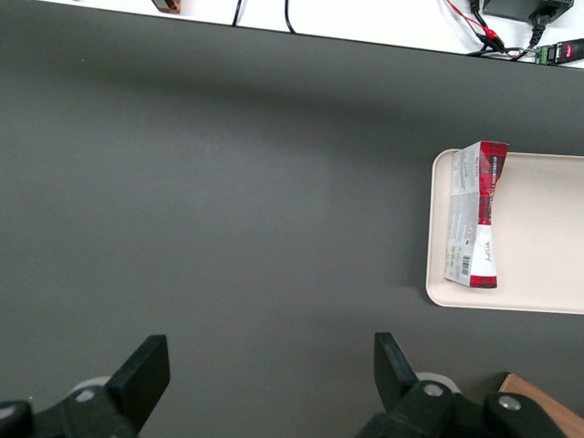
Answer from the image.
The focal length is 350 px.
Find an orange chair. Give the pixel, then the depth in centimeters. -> Not in view
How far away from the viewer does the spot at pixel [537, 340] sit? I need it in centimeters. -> 60.3
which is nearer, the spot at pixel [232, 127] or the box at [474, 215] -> box at [474, 215]
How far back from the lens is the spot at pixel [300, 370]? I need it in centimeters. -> 60.9
